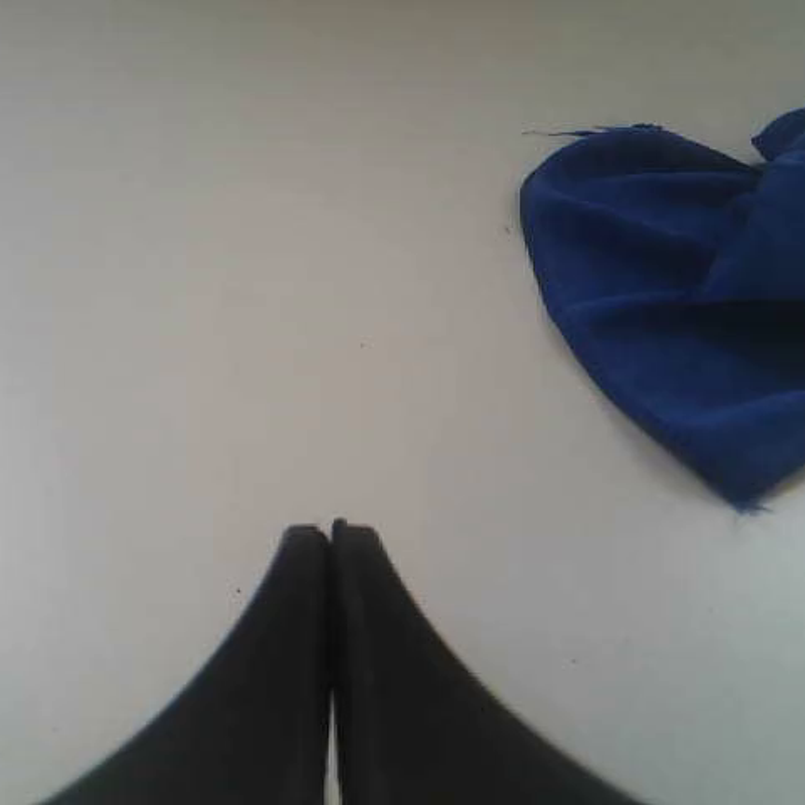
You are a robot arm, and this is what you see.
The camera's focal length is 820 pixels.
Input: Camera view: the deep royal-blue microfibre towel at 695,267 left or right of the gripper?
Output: right
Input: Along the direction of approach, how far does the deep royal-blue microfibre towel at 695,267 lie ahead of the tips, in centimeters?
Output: about 24.8 centimeters
